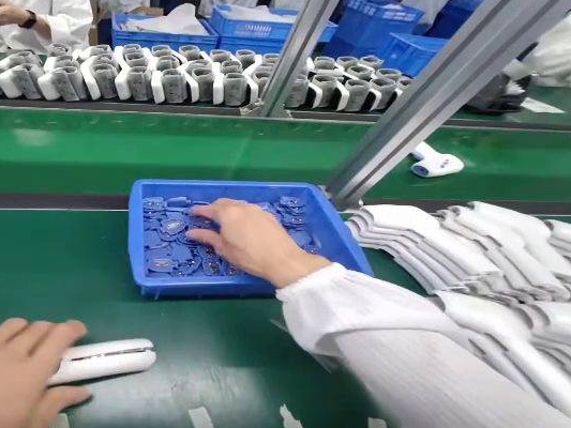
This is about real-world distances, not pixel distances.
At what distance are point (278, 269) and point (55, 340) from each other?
0.608ft

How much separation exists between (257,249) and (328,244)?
16.5 cm

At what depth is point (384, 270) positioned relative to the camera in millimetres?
545

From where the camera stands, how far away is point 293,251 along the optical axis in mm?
319

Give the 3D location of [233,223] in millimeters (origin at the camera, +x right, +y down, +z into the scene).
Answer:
(-49, 12, 332)

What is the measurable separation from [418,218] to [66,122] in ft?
2.298

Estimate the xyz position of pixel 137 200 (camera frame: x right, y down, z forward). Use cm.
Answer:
(-16.4, -1.9, 36.1)

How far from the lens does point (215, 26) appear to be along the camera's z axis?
5.603 feet

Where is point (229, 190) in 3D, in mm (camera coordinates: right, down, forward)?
(-74, -43, 470)

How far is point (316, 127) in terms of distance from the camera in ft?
3.034

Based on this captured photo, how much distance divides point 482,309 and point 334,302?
231mm

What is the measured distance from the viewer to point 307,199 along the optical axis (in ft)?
1.605

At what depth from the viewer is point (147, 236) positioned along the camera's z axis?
38.9cm

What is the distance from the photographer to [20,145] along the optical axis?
106.2 cm

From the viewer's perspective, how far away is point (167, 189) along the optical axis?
1.369 ft

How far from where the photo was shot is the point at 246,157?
89.8cm
